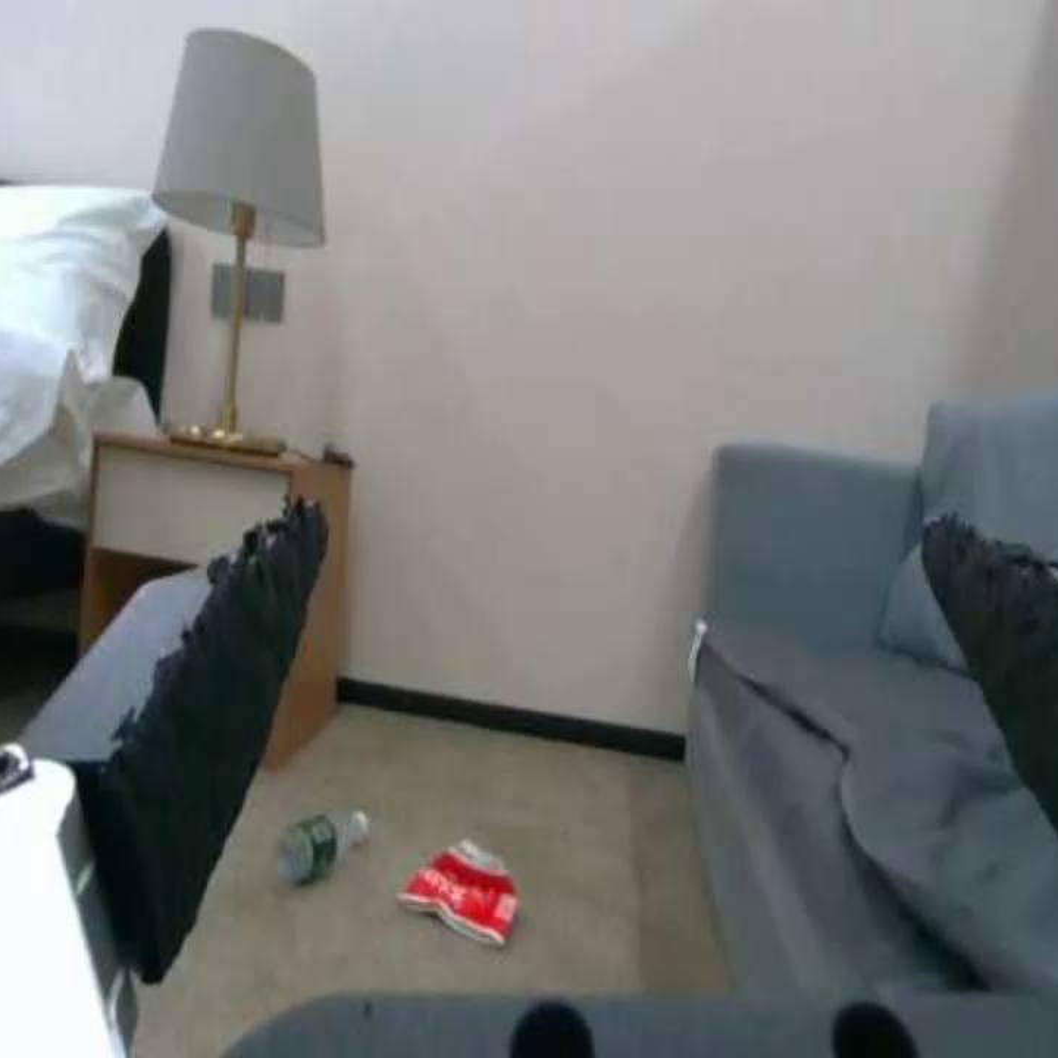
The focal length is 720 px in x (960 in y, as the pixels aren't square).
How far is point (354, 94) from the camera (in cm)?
168.9
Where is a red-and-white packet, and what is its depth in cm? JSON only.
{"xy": [465, 886], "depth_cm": 103.9}
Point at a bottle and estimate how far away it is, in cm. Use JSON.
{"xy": [312, 847], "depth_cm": 103.4}
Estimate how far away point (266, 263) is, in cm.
171.8
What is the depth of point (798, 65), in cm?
162.5
